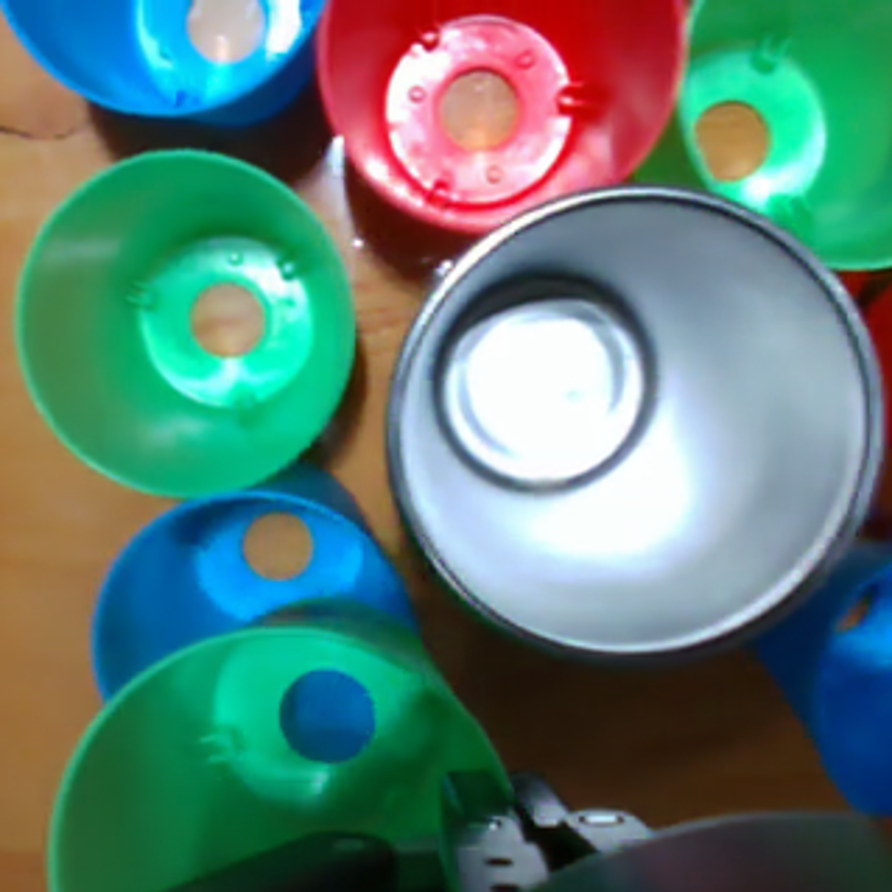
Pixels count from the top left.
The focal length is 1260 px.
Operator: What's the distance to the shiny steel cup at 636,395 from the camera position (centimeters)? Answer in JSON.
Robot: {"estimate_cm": 36.4}
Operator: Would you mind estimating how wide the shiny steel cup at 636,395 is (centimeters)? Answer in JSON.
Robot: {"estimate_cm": 9.3}
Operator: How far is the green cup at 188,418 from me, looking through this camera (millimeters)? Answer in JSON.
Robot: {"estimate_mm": 361}
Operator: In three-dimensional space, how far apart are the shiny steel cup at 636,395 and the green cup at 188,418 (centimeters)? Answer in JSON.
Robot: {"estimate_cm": 12.9}
